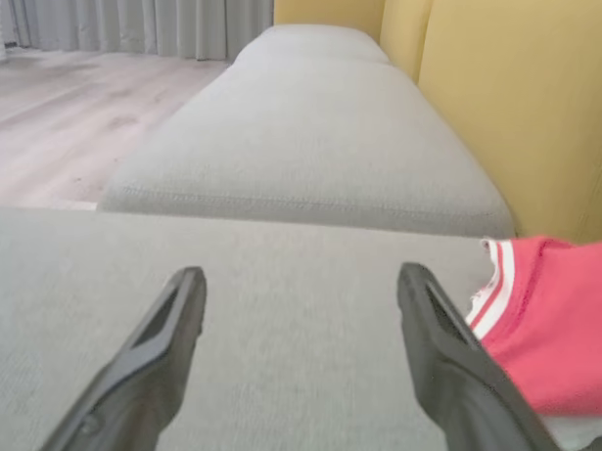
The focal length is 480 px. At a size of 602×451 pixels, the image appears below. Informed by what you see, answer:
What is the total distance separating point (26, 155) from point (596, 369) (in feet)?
5.815

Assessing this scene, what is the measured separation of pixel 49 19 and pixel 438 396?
418.1cm

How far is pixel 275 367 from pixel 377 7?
2.600 meters

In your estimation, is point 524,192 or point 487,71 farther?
point 487,71

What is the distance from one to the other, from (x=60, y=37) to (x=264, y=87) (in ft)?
10.647

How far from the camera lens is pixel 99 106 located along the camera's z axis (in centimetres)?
222.6

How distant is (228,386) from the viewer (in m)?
0.253

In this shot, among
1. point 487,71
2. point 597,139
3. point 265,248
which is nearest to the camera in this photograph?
point 265,248

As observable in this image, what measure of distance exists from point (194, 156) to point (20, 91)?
2186mm

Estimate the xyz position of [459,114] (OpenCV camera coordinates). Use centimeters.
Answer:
(33.7, -23.4, 103.5)

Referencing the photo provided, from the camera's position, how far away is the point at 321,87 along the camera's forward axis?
3.443 ft

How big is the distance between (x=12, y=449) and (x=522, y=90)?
752 mm

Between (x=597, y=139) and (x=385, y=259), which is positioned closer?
(x=385, y=259)

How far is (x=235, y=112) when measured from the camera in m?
0.823

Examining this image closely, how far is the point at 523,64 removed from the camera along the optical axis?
73.0cm

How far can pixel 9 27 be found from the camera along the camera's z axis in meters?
3.516

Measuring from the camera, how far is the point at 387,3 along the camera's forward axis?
96.45 inches

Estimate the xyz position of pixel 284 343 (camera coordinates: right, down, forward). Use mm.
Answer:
(-10, 71, 286)

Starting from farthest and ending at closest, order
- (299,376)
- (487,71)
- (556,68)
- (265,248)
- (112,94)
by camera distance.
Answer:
(112,94)
(487,71)
(556,68)
(265,248)
(299,376)

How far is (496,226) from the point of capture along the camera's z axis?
24.13 inches

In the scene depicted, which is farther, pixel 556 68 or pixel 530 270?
pixel 556 68

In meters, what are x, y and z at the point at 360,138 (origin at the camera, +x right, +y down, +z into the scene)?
(0.092, -0.133, 0.744)

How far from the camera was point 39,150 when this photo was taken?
65.07 inches
